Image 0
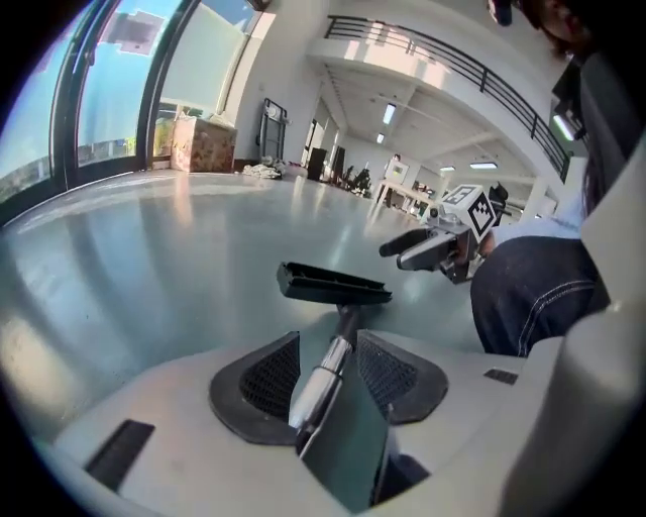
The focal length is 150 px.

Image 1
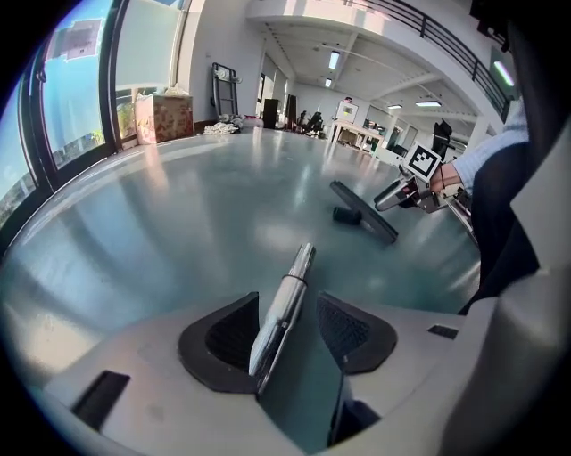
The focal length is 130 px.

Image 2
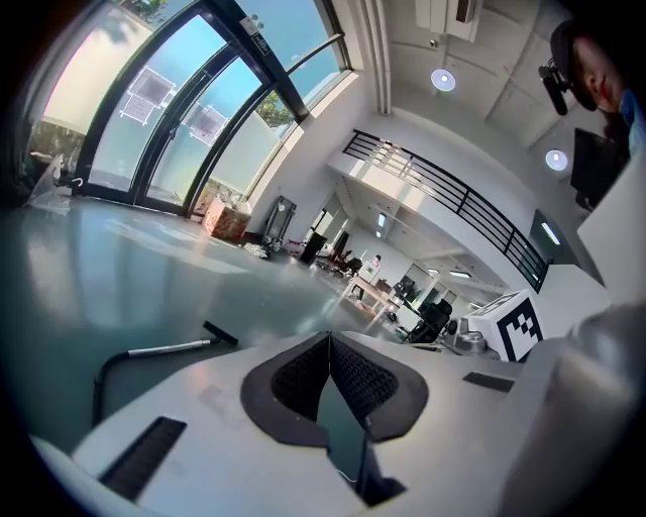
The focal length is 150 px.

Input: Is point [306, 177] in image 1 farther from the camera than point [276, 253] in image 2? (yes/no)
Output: no
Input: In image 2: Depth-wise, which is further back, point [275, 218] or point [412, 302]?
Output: point [412, 302]
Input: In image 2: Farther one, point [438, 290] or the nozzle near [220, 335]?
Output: point [438, 290]
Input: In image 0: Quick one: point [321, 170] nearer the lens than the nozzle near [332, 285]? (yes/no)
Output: no
